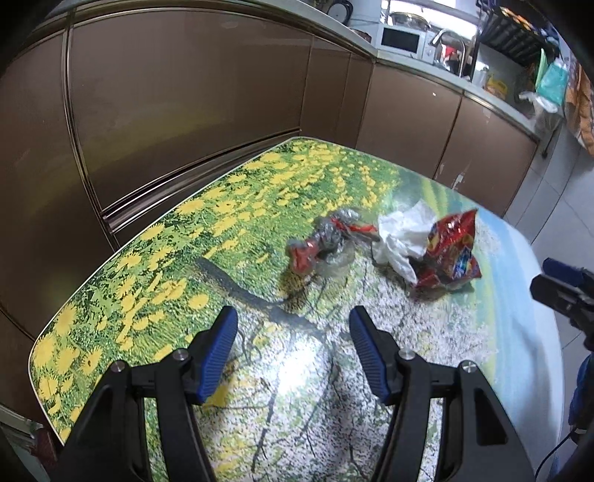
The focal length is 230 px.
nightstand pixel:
Not found
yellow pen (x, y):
Not in view
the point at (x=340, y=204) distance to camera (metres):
0.274
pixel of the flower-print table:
(x=148, y=259)
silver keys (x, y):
Not in frame
